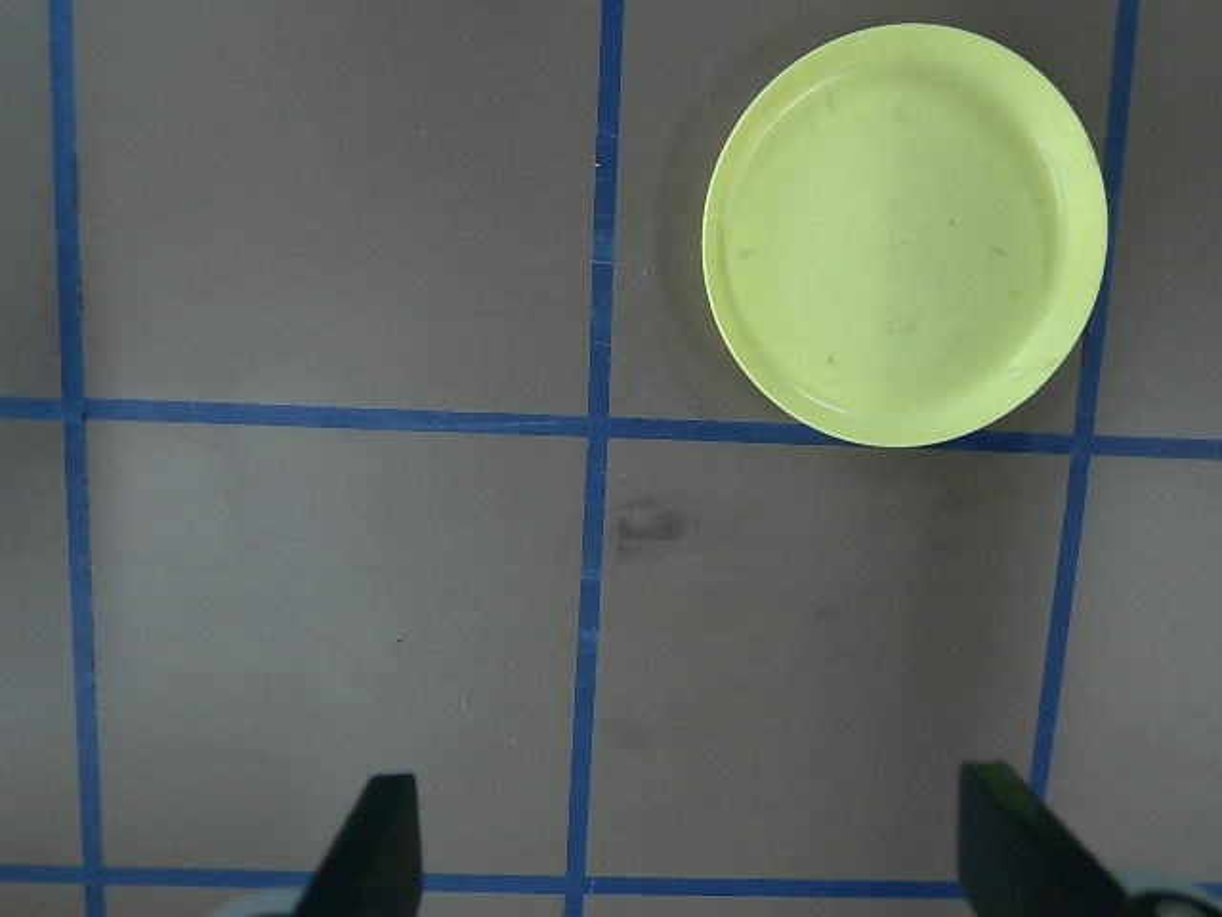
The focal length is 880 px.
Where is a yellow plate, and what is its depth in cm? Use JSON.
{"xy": [905, 232], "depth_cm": 41.1}
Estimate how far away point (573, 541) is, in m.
0.430
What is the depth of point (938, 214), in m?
0.411
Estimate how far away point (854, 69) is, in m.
0.395
